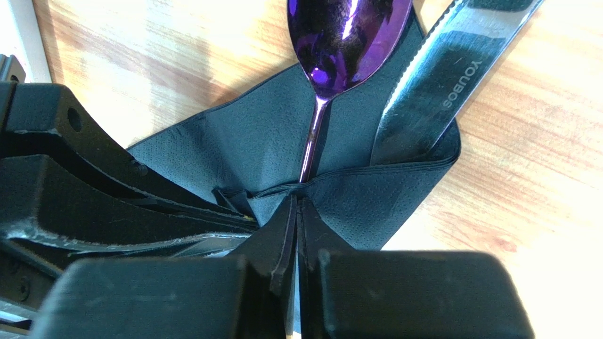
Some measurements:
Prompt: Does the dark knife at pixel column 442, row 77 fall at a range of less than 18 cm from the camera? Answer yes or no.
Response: yes

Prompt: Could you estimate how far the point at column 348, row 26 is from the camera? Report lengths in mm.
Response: The z-distance from the camera to the point at column 348, row 26 is 97 mm.

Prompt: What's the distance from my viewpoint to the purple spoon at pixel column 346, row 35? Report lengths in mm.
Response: The purple spoon at pixel column 346, row 35 has a depth from the camera of 98 mm.

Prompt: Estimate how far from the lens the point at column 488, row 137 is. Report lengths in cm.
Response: The range from the camera to the point at column 488, row 137 is 10 cm.

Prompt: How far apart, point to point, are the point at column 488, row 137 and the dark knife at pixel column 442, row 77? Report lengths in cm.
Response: As the crow flies, the point at column 488, row 137 to the dark knife at pixel column 442, row 77 is 3 cm.

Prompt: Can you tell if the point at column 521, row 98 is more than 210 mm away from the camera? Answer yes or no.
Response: no

